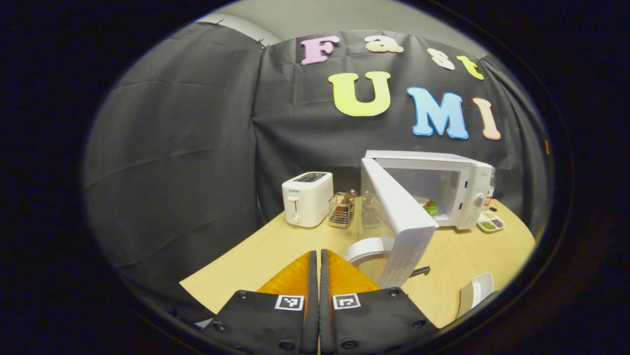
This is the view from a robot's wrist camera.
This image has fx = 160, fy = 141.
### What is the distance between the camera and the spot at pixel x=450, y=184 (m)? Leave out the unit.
0.375

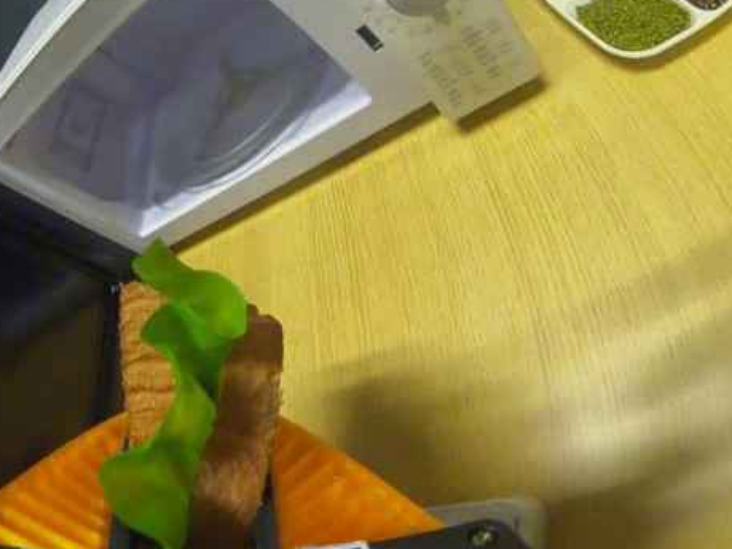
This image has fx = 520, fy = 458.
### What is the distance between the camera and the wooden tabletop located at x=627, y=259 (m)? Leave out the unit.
0.271

